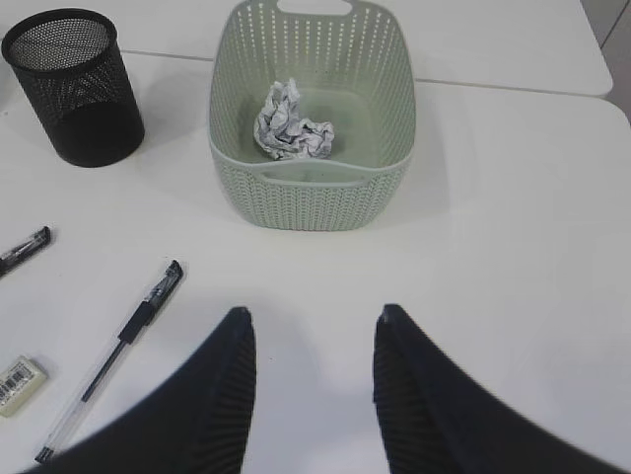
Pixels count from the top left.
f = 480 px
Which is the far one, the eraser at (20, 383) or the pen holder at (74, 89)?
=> the pen holder
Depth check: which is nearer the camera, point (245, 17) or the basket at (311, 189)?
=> the basket at (311, 189)
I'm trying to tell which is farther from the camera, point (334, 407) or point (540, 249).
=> point (540, 249)
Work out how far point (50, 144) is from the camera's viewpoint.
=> 17.5 inches
